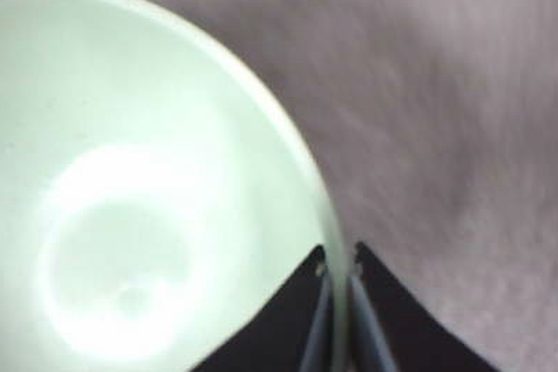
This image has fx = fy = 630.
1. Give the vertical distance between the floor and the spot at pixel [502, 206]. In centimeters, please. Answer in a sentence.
It's 0.0 cm up.
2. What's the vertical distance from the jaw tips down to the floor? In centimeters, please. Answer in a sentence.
The drop is 6.4 cm.
